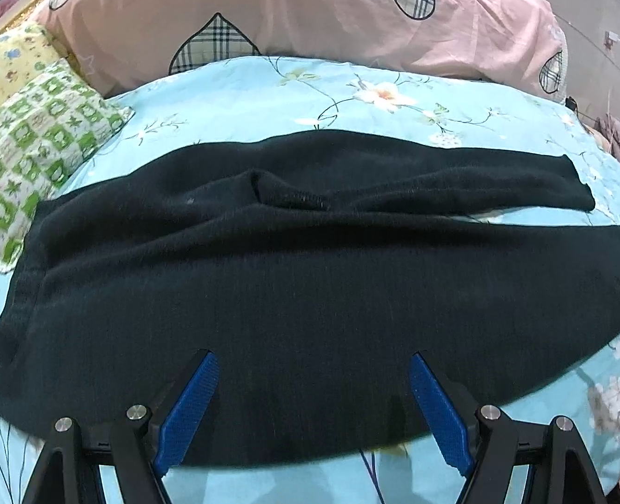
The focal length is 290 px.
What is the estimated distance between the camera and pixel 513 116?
406mm

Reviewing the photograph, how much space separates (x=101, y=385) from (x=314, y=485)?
5.27 inches

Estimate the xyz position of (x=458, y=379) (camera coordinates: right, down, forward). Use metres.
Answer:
(0.084, 0.070, 0.133)

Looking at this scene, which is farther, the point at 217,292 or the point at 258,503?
the point at 217,292

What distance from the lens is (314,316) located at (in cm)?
15.8

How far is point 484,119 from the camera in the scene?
37.9 cm

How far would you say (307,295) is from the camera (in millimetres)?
166

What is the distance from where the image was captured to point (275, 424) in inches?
4.79

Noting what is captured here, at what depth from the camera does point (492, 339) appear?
14.6 cm

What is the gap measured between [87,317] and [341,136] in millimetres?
278

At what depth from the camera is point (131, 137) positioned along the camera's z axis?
1.148 feet

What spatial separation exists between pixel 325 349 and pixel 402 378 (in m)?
0.045

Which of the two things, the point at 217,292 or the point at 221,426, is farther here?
the point at 217,292

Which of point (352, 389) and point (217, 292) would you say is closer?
point (352, 389)

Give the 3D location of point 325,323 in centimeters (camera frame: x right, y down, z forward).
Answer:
(0.9, 3.9, 15.6)

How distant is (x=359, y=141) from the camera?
28.2 cm

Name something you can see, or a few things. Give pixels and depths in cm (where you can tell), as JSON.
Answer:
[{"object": "green checked pillow", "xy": [26, 159]}, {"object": "pants", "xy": [300, 299], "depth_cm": 16.5}, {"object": "pink bolster", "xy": [320, 24]}]

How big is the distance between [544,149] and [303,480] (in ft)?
1.738
